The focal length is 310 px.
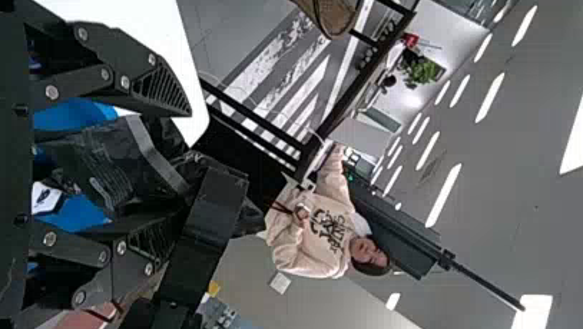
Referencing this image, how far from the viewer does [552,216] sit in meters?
2.599

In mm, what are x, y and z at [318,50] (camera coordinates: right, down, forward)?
(345, -1455, 3947)

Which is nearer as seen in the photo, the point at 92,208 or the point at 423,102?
the point at 92,208

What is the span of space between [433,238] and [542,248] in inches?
51.82

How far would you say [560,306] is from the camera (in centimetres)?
205.1

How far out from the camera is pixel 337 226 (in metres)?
1.645

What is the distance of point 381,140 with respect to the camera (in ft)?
4.537

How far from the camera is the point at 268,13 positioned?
2228 millimetres

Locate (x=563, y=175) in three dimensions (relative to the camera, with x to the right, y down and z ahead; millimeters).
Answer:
(2470, 97, 2779)

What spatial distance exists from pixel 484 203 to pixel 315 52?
2788 mm

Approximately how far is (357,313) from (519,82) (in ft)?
15.870

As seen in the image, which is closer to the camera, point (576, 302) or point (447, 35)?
point (576, 302)

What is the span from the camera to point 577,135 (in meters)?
2.876

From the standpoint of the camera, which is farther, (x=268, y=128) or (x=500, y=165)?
(x=500, y=165)

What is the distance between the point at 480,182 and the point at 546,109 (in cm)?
115.6

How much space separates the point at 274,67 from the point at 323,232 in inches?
74.84

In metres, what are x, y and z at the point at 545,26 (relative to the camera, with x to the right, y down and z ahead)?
(4.509, -2.466, 5.453)

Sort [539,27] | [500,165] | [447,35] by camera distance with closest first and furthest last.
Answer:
[500,165] → [539,27] → [447,35]

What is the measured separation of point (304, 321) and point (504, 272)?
1.870 meters

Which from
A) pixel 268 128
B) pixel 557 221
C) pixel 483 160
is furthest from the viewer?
pixel 483 160

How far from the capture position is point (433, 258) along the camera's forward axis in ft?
5.992

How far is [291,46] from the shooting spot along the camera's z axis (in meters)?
3.056

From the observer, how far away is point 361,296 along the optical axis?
2343 millimetres
